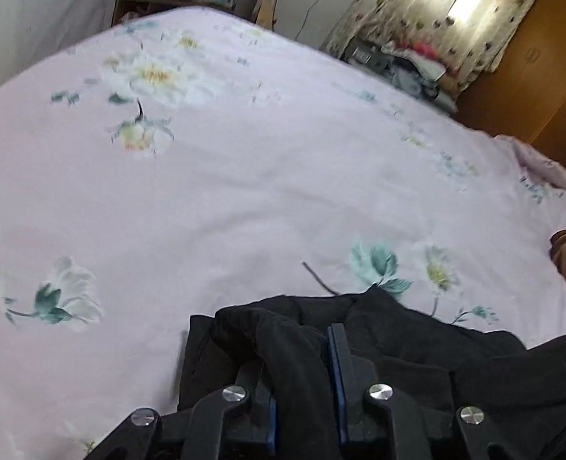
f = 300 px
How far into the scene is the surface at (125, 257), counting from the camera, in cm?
23 cm
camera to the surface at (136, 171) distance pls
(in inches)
12 in
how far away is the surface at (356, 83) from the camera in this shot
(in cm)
82 cm
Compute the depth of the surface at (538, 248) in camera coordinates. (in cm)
64 cm
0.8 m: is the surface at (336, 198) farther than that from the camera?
no
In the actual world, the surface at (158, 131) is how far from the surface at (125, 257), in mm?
184 mm
